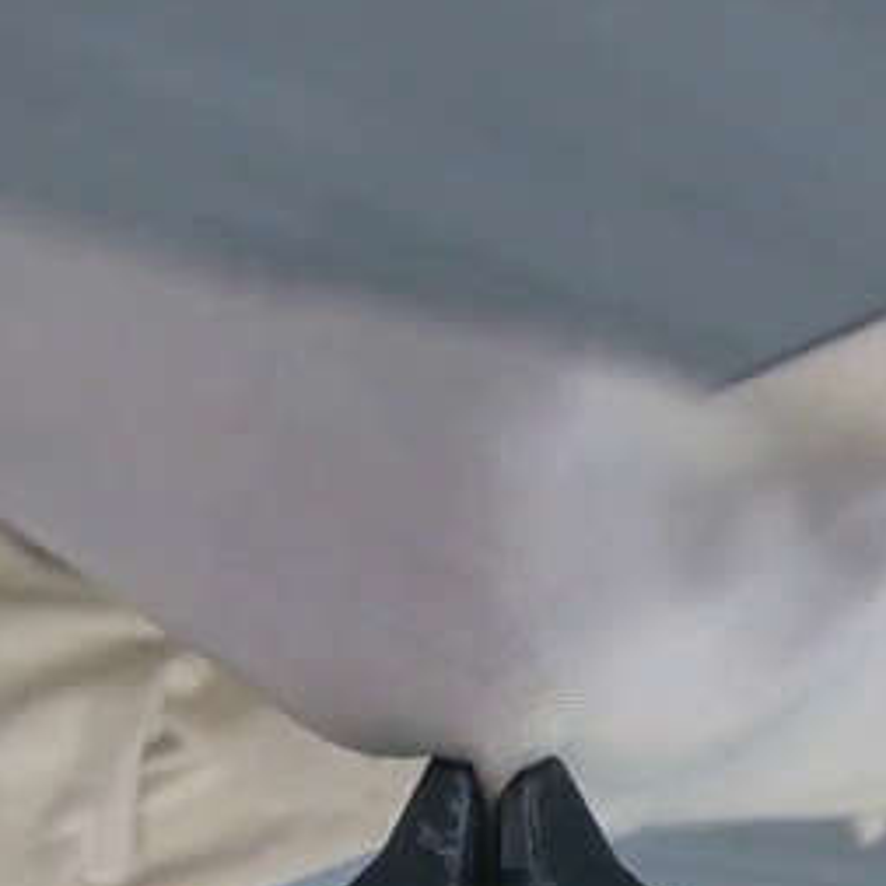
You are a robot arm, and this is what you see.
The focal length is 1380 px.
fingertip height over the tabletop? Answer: 0.236 m.
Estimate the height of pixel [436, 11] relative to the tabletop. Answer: 0.000 m.
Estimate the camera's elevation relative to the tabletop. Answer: 0.369 m.
